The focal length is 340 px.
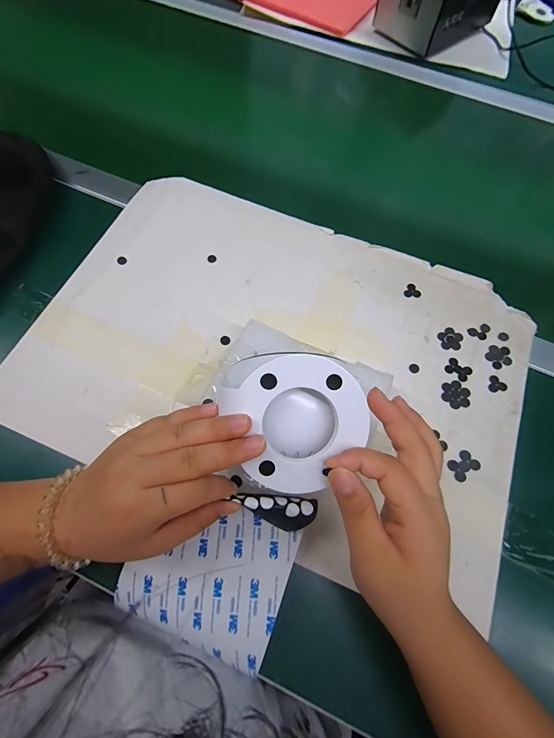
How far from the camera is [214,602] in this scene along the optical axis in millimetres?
253

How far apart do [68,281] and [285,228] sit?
0.839ft

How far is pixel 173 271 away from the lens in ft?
1.260

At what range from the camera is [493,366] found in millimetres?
353

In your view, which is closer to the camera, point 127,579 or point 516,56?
point 127,579

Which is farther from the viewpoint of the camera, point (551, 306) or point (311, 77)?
point (311, 77)

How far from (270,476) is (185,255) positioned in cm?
29.1

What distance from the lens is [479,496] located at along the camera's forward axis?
12.00 inches

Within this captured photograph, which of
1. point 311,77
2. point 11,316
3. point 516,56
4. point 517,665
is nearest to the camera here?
point 11,316

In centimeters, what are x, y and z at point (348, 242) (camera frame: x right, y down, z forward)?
(8.6, -15.3, 40.5)

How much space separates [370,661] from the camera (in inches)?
12.63

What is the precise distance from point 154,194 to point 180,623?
1.489 ft

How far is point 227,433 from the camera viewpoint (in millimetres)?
196

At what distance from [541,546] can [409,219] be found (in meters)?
1.200

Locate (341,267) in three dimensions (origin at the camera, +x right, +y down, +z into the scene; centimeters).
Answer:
(7.6, -11.9, 39.3)

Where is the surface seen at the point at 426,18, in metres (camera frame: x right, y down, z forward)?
(0.238, -0.558, 0.533)

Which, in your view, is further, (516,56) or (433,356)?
(516,56)

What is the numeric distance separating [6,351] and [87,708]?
310 millimetres

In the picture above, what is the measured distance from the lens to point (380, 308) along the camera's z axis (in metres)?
0.379

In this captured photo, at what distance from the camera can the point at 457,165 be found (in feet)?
3.539

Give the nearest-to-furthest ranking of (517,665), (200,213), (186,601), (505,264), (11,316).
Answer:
(186,601)
(11,316)
(200,213)
(517,665)
(505,264)

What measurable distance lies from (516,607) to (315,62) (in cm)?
132.8

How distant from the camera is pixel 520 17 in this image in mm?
663
